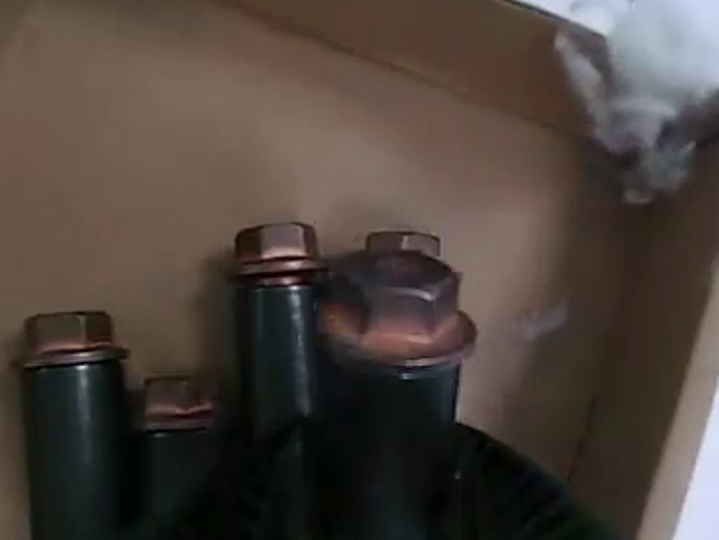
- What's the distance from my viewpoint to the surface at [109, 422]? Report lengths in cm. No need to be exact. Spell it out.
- sixteen centimetres
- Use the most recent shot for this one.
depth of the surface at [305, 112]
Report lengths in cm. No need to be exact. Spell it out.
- eighteen centimetres
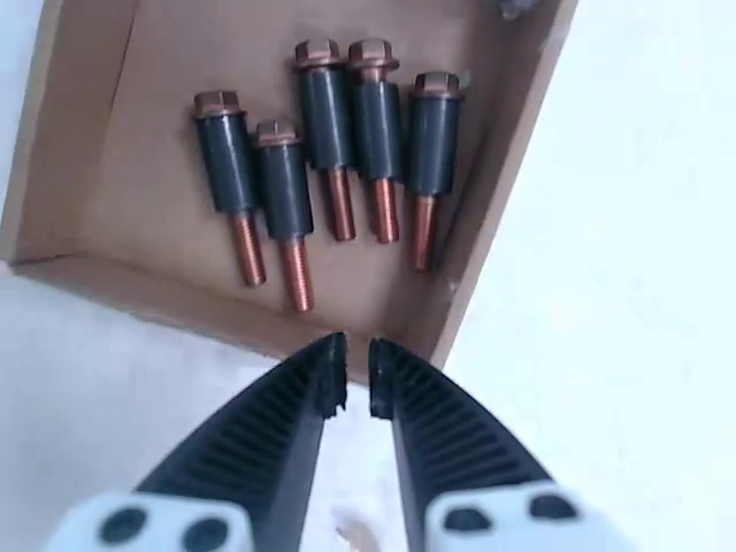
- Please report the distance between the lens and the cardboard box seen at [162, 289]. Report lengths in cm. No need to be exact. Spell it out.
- twenty centimetres
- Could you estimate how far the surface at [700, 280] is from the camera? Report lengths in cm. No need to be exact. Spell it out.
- twenty-three centimetres
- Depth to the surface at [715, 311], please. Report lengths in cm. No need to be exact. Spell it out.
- twenty-three centimetres
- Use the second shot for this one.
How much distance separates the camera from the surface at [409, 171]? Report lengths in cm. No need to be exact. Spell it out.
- twenty centimetres
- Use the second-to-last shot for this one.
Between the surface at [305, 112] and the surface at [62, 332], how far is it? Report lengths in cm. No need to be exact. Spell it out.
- seven centimetres
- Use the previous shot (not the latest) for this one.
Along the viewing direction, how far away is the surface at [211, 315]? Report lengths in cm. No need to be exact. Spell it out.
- eighteen centimetres
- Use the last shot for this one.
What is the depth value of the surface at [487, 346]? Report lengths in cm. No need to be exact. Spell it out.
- twenty-three centimetres
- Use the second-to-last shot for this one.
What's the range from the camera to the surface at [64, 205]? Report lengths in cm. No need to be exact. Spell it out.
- eighteen centimetres
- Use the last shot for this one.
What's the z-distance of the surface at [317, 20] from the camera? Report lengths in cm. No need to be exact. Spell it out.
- nineteen centimetres
